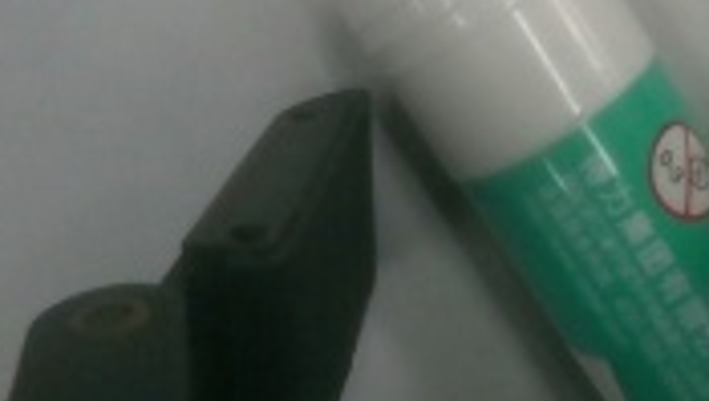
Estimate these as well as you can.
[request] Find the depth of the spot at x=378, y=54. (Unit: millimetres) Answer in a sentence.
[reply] Looking through the camera, the spot at x=378, y=54 is about 90 millimetres away.
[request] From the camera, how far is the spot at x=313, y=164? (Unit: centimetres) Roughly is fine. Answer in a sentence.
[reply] The spot at x=313, y=164 lies at roughly 8 centimetres from the camera.
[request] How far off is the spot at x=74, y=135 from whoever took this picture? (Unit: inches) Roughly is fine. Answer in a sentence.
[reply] Looking through the camera, the spot at x=74, y=135 is about 4 inches away.
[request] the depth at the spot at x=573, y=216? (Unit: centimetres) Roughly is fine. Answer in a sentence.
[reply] The spot at x=573, y=216 appears at a camera distance of 8 centimetres.
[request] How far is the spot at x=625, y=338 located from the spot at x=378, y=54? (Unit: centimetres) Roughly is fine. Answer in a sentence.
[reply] Measured in 3D, the distance from the spot at x=625, y=338 to the spot at x=378, y=54 is 4 centimetres.
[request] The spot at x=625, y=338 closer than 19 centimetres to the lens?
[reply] yes
